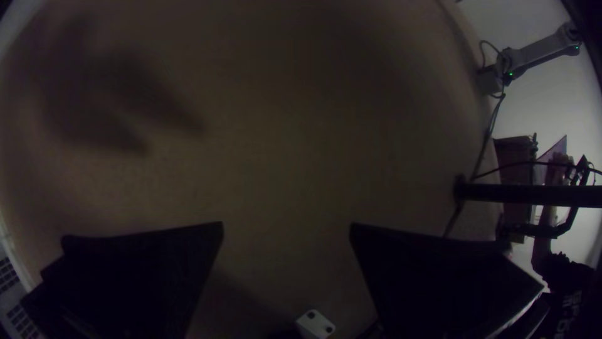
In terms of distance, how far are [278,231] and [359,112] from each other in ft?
0.492

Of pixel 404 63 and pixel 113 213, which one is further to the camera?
pixel 404 63

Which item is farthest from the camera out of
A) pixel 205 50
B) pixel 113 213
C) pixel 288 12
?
pixel 288 12

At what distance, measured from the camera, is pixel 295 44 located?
20.1 cm

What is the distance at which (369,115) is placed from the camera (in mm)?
224

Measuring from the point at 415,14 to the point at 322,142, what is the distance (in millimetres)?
355

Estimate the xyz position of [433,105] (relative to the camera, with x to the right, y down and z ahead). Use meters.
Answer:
(0.224, -0.104, 0.262)

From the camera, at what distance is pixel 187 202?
171 mm

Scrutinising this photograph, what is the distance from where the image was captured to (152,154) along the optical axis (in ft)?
0.534

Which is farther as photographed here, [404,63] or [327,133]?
[404,63]

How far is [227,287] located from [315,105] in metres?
0.195

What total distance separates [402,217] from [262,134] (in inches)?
7.58

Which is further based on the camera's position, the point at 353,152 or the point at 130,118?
the point at 353,152

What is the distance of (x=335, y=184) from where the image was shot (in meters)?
0.210

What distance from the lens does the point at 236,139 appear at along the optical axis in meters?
0.184

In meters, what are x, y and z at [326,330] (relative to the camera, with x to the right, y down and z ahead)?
(0.048, 0.185, 0.204)

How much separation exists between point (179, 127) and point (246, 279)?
15.1 centimetres

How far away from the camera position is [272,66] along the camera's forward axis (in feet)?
0.636

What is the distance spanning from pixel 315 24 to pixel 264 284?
287 mm

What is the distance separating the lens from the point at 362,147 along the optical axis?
0.220 m

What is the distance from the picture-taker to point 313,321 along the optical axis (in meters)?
0.199

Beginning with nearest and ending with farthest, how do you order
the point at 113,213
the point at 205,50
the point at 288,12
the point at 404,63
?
the point at 113,213
the point at 205,50
the point at 288,12
the point at 404,63

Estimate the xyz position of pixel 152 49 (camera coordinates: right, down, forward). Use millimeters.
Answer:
(-133, -124, 159)
